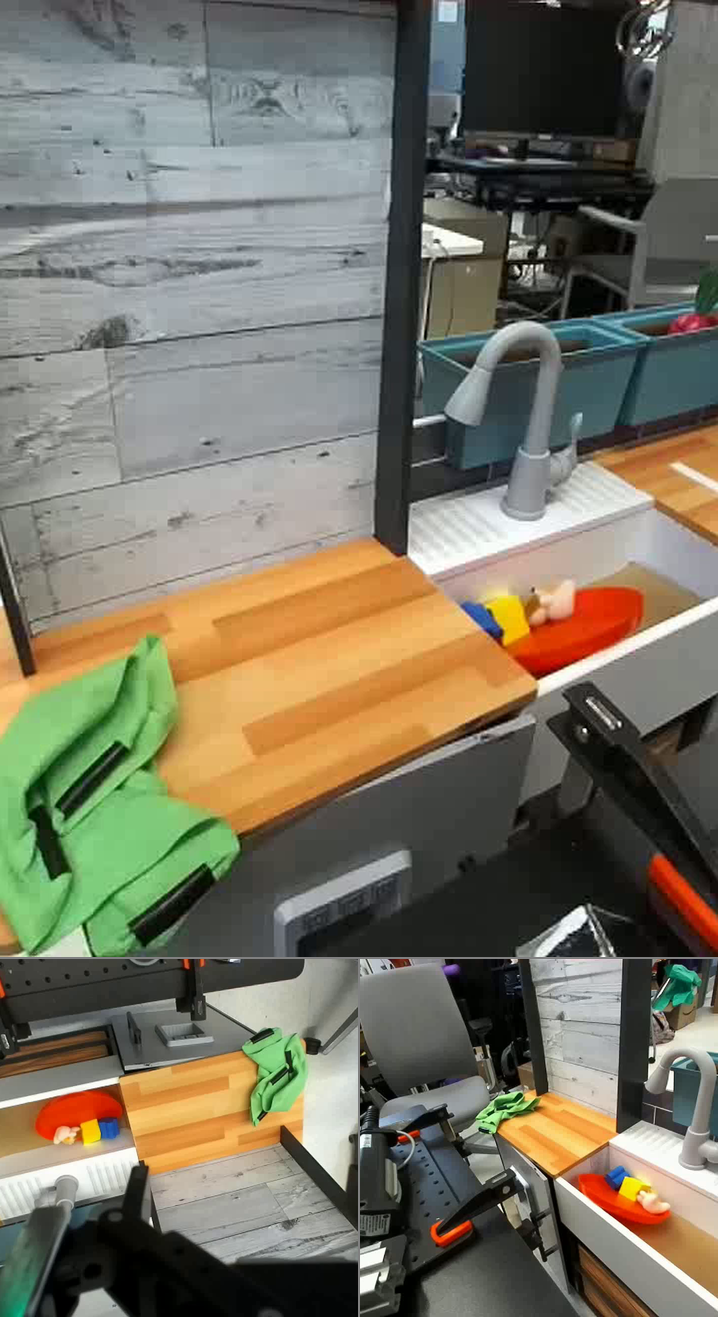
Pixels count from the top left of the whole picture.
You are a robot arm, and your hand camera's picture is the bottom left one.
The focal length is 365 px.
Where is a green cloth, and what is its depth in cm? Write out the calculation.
Pixel: (280, 1092)
Opposite edges: (272, 1027), (282, 1111)
Apparent span = sqrt((282 - 272)**2 + (1111 - 1027)**2) = 85 px
Actual span ~ 17.8 cm
Distance from the camera = focal length * actual span / apparent span = 365 * 17.8 / 85 = 76.4 cm
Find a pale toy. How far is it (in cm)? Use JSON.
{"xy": [65, 1134], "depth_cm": 80.7}
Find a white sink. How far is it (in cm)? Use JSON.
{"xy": [3, 1132], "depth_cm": 79.4}
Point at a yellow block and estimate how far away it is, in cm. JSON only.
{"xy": [91, 1131], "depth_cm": 82.0}
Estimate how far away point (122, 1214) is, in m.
0.115
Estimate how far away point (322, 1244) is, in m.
0.641
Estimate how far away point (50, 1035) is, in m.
1.189
